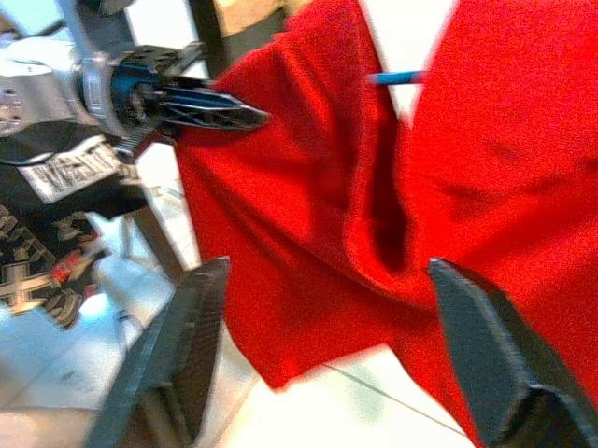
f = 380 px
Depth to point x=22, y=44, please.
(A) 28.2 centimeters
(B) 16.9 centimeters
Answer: (A) 28.2 centimeters
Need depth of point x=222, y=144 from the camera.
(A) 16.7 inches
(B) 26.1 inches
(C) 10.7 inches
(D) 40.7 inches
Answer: (C) 10.7 inches
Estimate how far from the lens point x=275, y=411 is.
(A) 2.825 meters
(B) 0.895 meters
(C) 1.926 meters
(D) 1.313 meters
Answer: (B) 0.895 meters
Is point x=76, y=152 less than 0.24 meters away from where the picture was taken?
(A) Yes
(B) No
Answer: (B) No
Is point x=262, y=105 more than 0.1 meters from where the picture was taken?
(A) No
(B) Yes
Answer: (B) Yes
